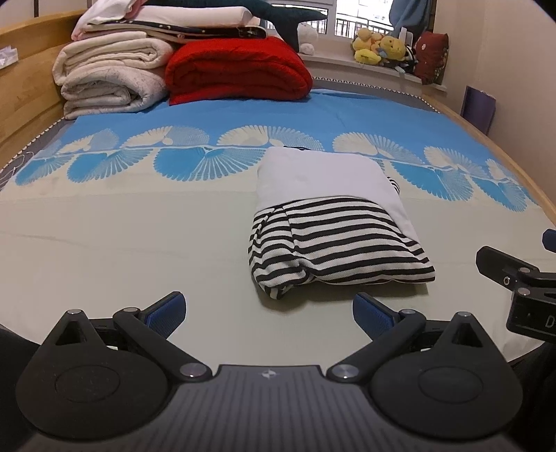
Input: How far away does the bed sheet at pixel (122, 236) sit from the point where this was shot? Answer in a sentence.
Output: The bed sheet at pixel (122, 236) appears at a camera distance of 38.6 centimeters.
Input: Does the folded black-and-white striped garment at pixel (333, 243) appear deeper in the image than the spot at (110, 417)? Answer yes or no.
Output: yes
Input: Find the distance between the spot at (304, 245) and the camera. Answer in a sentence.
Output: Looking through the camera, the spot at (304, 245) is about 30.1 centimeters away.
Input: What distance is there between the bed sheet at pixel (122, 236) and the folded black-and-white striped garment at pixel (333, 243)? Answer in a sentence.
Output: A straight line from the bed sheet at pixel (122, 236) to the folded black-and-white striped garment at pixel (333, 243) would be 33.7 centimeters long.
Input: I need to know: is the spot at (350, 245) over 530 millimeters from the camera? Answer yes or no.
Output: no
